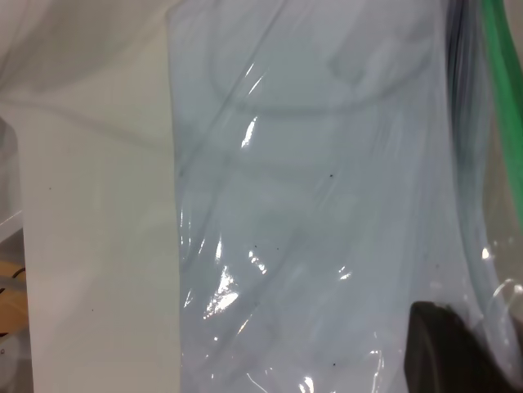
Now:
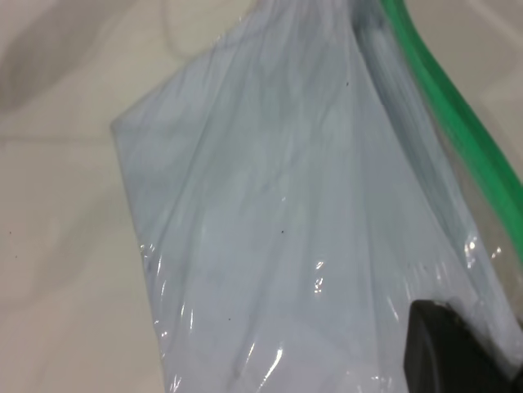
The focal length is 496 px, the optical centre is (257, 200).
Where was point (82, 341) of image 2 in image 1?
[132, 319]
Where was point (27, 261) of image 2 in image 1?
[72, 224]
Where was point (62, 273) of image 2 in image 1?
[110, 241]
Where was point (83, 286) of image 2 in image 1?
[133, 259]
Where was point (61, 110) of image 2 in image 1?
[110, 58]
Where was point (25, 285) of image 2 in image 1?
[70, 250]
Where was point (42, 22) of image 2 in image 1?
out of view
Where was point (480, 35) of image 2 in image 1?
out of view
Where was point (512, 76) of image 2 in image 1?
out of view
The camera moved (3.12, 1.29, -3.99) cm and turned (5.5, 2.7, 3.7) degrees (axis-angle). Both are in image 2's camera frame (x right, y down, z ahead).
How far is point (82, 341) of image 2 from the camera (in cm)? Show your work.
In image 1: (132, 319)
Lens distortion: small
Without the rotation = (132, 319) rotated by (-5.5, -2.7, -3.7) degrees = (113, 382)
Shift in y = 382 − 341 = 41 px
Pixels from centre = 382 − 200 = 182 px
Depth = (focal length × move down − pixels from centre × move ahead) / shift = (496 × 1.29 − 182 × (-3.99)) / 41 = (639.84 − (-726.18)) / 41 = 1366.02 / 41 = 33.3 cm
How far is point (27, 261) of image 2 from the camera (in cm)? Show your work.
In image 1: (72, 224)
Lens distortion: small
Without the rotation = (72, 224) rotated by (-5.5, -2.7, -3.7) degrees = (46, 286)
Shift in y = 286 − 261 = 25 px
Pixels from centre = 286 − 200 = 86 px
Depth = (focal length × move down − pixels from centre × move ahead) / shift = (496 × 1.29 − 86 × (-3.99)) / 25 = (639.84 − (-343.14)) / 25 = 982.98 / 25 = 39.3 cm
